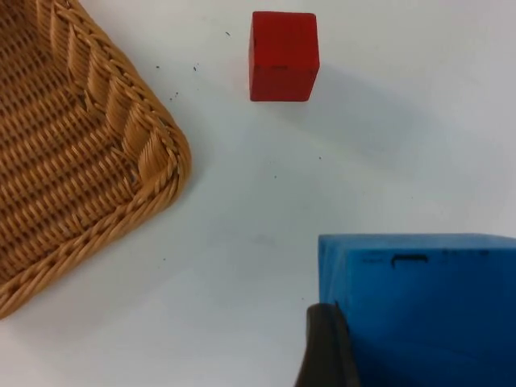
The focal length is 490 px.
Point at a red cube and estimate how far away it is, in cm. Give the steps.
Pixel: (282, 55)
Edges: (249, 56), (318, 57)
Size in the image = √((318 - 249)² + (57 - 56)²) = 69 px
Real size ≈ 5.2 cm
Depth = focal length × real size / size in the image = 490 × 5.2 / 69 = 36.9 cm
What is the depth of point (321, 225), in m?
0.371
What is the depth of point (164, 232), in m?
0.359
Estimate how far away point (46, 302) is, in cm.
33.6
